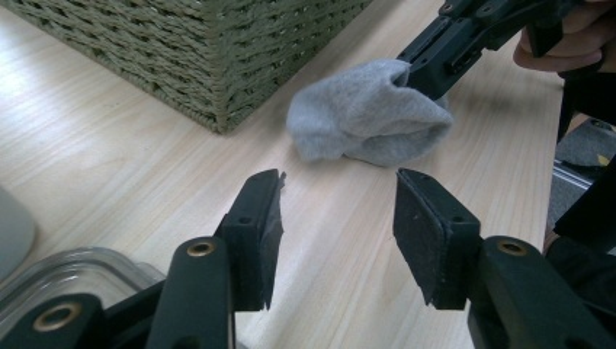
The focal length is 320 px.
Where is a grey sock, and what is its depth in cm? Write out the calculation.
Location: (361, 118)
Endpoints: (297, 146), (424, 97)
Span in pixels = √((424 − 297)² + (146 − 97)²) = 136 px
Real span ≈ 7.3 cm
Depth = focal length × real span ÷ span in pixels = 320 × 7.3 ÷ 136 = 17.2 cm
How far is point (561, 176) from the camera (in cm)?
115.8
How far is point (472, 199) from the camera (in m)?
0.20
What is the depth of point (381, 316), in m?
0.15
